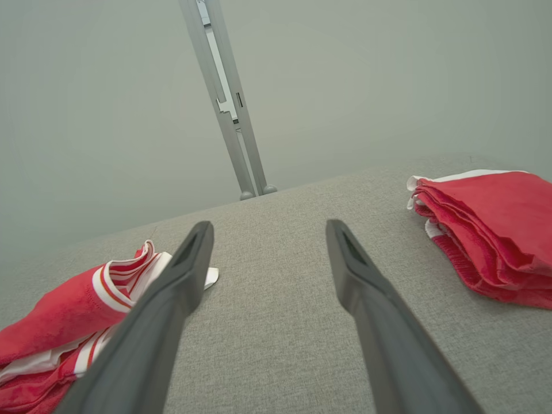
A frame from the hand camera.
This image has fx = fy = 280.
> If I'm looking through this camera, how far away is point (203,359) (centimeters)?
It's roughly 23.0 centimeters from the lens.
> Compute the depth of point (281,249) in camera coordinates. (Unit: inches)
I'd estimate 13.0 inches.
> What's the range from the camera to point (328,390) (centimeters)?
The depth is 19.5 centimeters.
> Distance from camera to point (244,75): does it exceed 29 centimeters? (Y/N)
Y
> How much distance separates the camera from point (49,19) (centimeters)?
I'd say 56.9 centimeters.
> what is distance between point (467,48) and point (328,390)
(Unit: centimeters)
It's about 76.9 centimeters.
